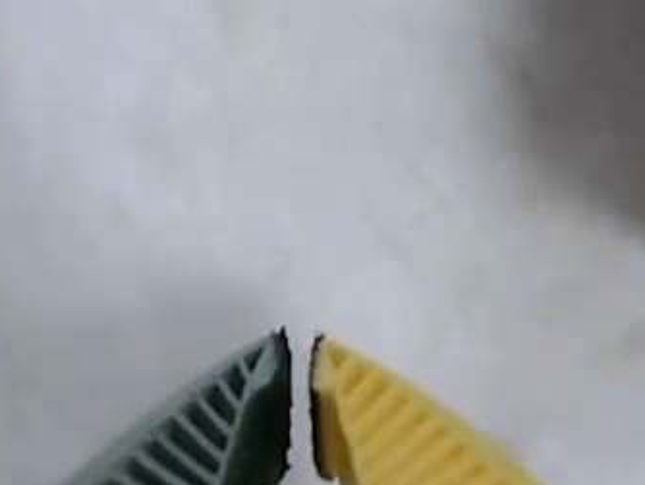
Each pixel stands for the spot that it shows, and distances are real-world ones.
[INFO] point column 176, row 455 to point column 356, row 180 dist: 6 cm
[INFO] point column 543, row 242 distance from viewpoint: 14 cm
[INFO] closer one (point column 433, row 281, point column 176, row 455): Point column 176, row 455
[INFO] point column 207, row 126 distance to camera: 15 cm
